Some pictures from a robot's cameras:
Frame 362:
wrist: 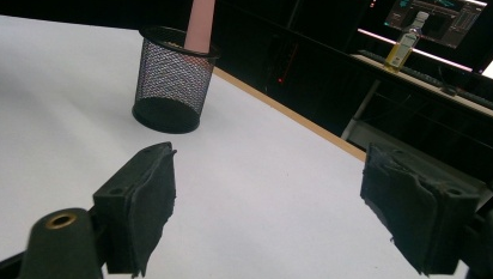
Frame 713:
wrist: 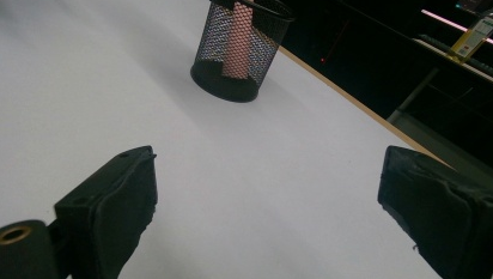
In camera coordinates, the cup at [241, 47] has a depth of 25.0 centimetres.
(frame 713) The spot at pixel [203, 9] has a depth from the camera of 51.2 centimetres.
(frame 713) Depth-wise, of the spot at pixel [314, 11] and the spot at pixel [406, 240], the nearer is the spot at pixel [406, 240].
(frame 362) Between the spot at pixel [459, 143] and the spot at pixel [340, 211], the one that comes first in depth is the spot at pixel [340, 211].
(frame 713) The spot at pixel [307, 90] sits 39.3 centimetres from the camera.
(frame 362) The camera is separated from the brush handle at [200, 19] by 25.2 centimetres.
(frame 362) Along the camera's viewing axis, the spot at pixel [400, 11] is 138.3 centimetres out.
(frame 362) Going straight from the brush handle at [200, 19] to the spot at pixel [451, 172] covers 166.9 centimetres.
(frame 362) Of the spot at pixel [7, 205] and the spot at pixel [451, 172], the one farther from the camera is the spot at pixel [451, 172].
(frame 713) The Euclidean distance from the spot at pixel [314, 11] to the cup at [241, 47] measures 137.8 centimetres.
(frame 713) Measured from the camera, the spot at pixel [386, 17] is 147.2 centimetres away.
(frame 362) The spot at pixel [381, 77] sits 101.4 centimetres from the camera.
